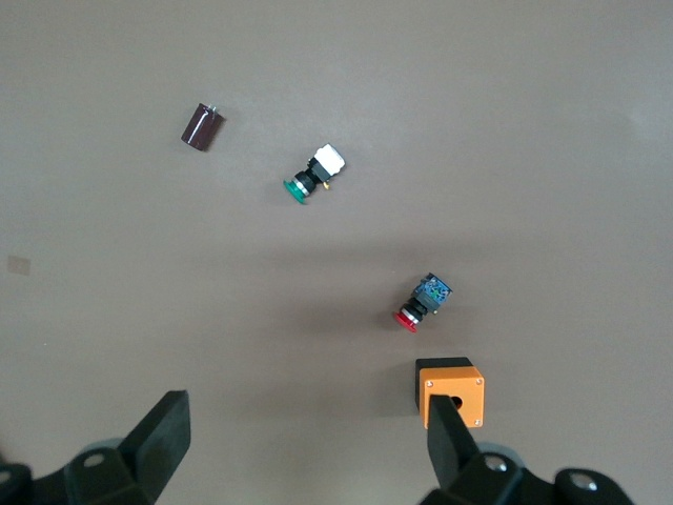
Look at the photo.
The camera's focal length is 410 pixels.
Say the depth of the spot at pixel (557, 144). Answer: approx. 52.4 cm
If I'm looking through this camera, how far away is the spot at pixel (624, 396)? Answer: approx. 58.7 cm
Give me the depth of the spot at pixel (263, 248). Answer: approx. 54.6 cm
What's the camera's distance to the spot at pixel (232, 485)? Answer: approx. 61.1 cm
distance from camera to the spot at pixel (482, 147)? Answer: approx. 52.4 cm
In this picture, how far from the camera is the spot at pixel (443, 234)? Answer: approx. 54.4 cm
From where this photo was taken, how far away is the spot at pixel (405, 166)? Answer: approx. 52.8 cm
